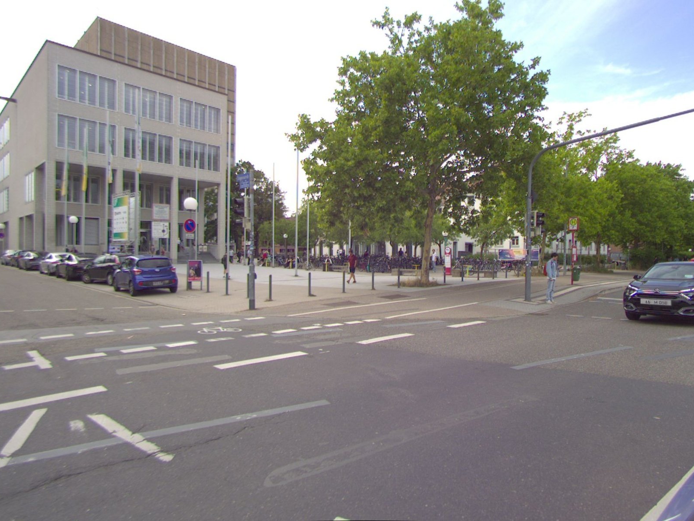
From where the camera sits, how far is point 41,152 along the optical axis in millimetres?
40237

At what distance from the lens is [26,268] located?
109 ft

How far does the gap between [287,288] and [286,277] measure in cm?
1032

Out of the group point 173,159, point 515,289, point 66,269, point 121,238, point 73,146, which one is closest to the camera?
point 515,289

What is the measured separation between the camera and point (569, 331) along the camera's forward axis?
893 centimetres

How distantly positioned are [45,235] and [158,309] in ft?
110

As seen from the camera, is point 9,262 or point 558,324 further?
point 9,262

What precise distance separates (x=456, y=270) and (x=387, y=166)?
13.8 meters

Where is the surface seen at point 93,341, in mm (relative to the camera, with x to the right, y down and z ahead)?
(-4428, 1351, 7753)

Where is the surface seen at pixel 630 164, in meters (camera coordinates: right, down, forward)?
(26.26, -8.55, 38.65)

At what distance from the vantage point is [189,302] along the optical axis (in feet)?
47.3

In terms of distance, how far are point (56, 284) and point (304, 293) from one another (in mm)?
13647

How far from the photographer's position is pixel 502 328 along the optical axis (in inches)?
369

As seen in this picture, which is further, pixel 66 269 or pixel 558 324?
pixel 66 269

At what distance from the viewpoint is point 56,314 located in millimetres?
11393

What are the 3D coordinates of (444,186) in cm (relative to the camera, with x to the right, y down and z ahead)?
(450, -325, 1959)

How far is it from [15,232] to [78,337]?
176 feet

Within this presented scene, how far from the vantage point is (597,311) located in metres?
12.6

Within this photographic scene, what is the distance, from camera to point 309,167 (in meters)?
15.8

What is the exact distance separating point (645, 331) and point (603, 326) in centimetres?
85

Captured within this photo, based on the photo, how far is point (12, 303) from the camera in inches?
534

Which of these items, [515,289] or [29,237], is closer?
[515,289]

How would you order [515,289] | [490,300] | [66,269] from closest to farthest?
[490,300] → [515,289] → [66,269]
